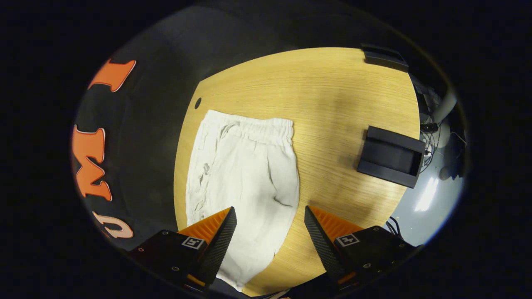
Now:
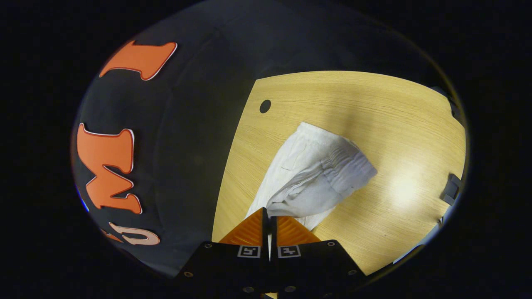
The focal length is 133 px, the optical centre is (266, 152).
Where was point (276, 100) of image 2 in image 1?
[206, 96]
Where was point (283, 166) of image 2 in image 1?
[198, 148]
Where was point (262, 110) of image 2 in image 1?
[195, 107]
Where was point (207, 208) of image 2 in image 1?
[166, 200]
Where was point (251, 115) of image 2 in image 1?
[189, 112]
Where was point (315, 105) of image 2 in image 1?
[222, 94]
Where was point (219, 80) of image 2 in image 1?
[166, 86]
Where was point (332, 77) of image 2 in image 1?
[239, 68]
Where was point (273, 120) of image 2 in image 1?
[199, 113]
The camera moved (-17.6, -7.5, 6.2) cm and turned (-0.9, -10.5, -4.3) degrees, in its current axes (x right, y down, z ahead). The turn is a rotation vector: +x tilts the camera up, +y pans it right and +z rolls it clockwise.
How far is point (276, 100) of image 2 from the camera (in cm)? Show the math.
In image 1: (206, 96)
Lens distortion: too large to triangulate
Depth ≈ 40.9 cm
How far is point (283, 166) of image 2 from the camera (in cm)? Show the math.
In image 1: (198, 148)
Lens distortion: too large to triangulate
Depth ≈ 33.0 cm
